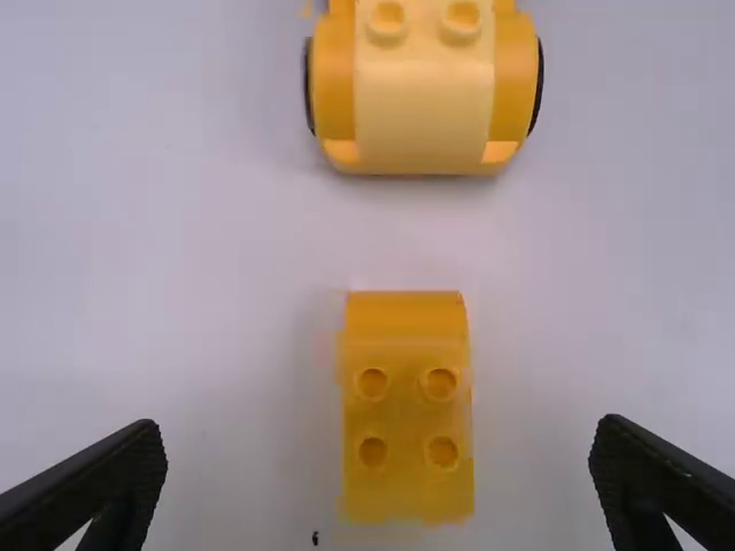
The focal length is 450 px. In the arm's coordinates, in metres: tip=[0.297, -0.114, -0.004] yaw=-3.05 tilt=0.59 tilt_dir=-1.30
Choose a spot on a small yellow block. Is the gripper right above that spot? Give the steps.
Small yellow block: pixel (408, 431)
Where the gripper would land: (385, 430)
Error right in the image ≈ 0.005 m
Error up in the image ≈ 0.000 m
Image right, in the arm's axes = (cos(yaw), sin(yaw)) = (cos(-3.05), sin(-3.05)) = (-0.996, -0.091)
Image up, in the arm's axes = (-sin(yaw), cos(yaw)) = (0.091, -0.996)
Move = error right · image right + error up · image up = 0.005 · (-0.996, -0.091) + 0.000 · (0.091, -0.996) = (-0.005, 0.000) m
Target = tip + move = (0.297, -0.114) + (-0.005, 0.000) = (0.292, -0.114) m
Length of the move = √((-0.005)² + 0.000²) = 0.005 m
Lined up (within 0.02 m)? 0.005 < 0.02, so yes
